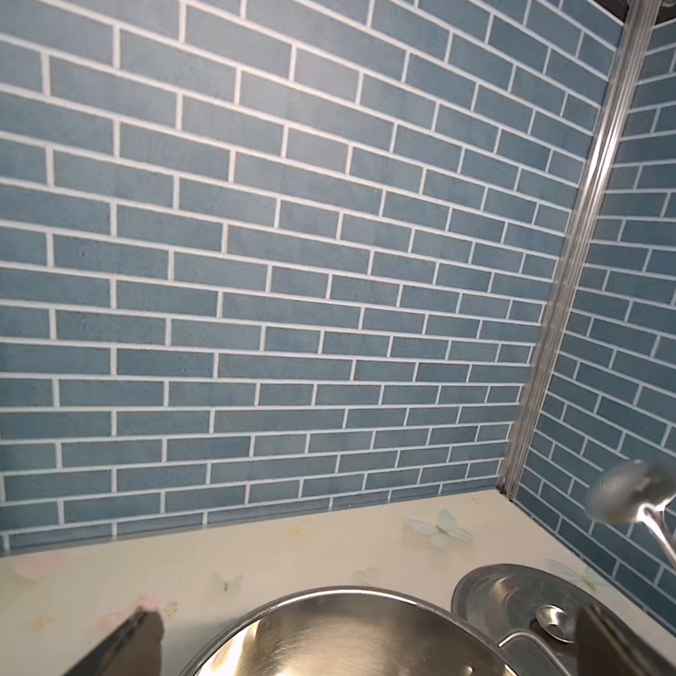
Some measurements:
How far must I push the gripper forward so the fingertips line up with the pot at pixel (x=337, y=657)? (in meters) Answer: ~0.143 meters
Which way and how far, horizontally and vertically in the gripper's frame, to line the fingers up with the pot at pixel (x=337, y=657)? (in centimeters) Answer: Left 2.4 centimeters, down 24.9 centimeters
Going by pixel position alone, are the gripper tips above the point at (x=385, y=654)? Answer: Yes
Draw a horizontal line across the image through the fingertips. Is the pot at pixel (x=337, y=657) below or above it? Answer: Below
